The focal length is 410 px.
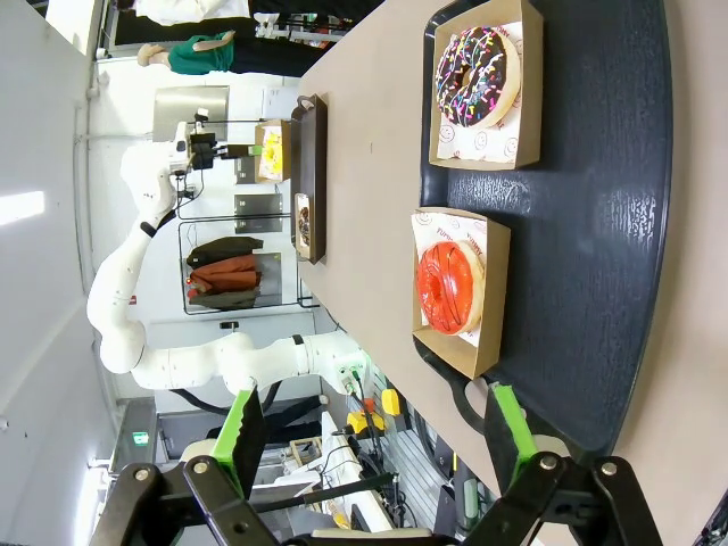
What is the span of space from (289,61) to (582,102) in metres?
2.686

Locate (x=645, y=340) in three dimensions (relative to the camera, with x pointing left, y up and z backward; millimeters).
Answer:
(-173, -36, -212)

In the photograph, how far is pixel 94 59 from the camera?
2973mm

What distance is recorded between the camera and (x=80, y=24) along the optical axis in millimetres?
2531

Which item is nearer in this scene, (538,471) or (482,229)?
(538,471)

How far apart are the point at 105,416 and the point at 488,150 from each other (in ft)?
14.574

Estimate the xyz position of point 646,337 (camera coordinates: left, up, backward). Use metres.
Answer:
(-0.173, -0.034, -0.212)

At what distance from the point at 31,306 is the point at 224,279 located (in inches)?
79.06

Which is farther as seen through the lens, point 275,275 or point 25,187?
point 275,275

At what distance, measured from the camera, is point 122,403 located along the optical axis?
395.7 centimetres

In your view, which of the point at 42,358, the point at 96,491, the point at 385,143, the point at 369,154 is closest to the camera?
the point at 385,143

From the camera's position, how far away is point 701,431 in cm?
18.0

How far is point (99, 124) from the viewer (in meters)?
3.197

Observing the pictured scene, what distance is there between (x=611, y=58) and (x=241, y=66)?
2.710 m

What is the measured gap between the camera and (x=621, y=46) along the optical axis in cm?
20.5

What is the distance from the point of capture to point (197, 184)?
378.1 cm

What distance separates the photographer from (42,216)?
7.901 ft

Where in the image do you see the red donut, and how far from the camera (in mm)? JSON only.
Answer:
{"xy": [452, 286], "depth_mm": 377}
